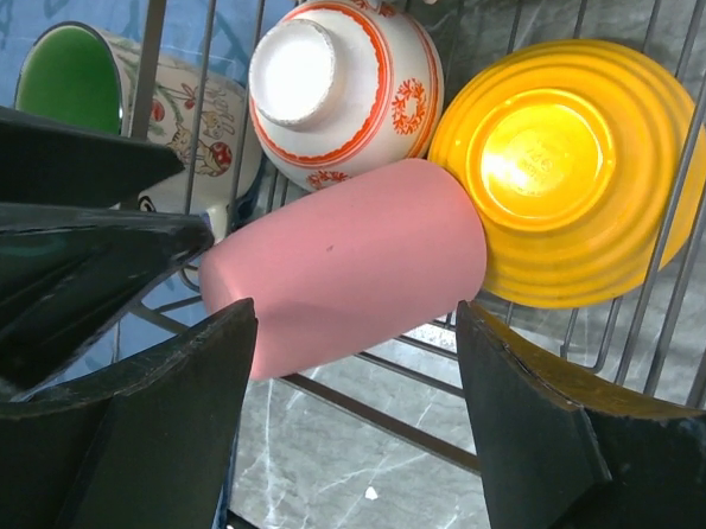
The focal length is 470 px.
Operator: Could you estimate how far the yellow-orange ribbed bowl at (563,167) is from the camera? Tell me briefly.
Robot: Estimated at 17.5 cm.
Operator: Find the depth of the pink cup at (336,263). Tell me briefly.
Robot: About 17.9 cm.
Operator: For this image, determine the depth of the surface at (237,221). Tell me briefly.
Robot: 34.6 cm or so.
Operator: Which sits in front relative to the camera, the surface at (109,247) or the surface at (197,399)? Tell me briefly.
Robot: The surface at (197,399).
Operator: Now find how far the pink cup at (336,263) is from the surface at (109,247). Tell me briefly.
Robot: They're about 7.7 cm apart.
